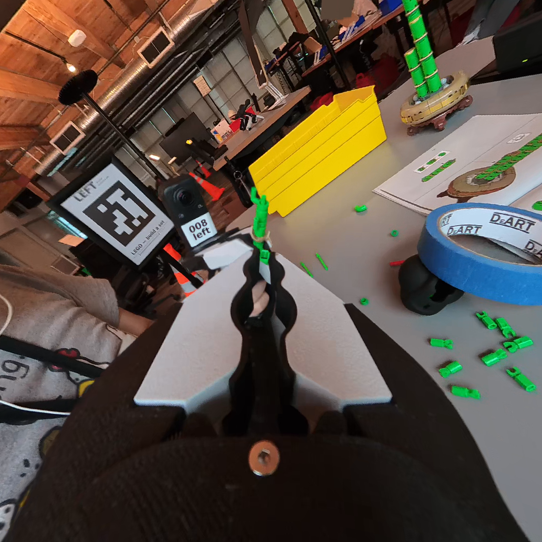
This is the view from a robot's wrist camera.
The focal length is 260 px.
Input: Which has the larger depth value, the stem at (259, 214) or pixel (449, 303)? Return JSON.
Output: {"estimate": "pixel (449, 303)"}
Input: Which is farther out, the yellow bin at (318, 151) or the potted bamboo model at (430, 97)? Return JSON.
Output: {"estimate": "yellow bin"}
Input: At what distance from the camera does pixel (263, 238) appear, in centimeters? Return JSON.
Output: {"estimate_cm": 19.1}
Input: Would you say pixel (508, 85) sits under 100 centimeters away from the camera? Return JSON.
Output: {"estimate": true}
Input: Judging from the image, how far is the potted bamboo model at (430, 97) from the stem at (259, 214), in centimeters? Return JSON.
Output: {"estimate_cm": 42.5}
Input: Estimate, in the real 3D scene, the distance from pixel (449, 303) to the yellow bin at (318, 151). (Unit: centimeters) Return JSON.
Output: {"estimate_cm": 41.4}
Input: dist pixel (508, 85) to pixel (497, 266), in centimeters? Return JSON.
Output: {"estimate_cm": 43.3}
